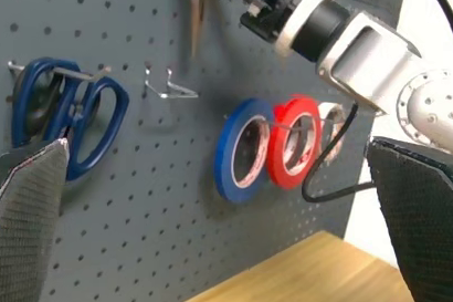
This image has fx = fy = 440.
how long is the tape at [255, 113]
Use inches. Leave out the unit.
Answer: 4.8
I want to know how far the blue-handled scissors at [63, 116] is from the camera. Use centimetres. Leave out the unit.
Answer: 29.0
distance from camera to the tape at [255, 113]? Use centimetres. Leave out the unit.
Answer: 46.6
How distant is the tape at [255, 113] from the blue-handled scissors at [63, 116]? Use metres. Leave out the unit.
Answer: 0.238
